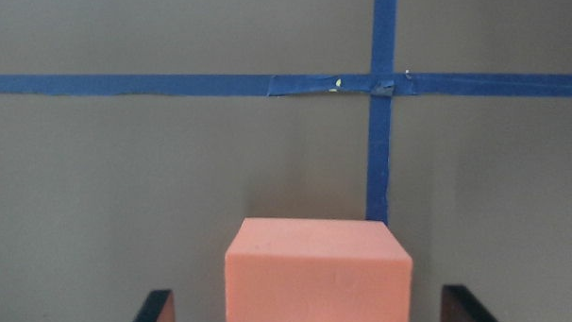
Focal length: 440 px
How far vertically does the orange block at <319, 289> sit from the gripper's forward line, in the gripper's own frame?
0.013 m up.
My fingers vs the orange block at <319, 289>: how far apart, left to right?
0.003 m right.
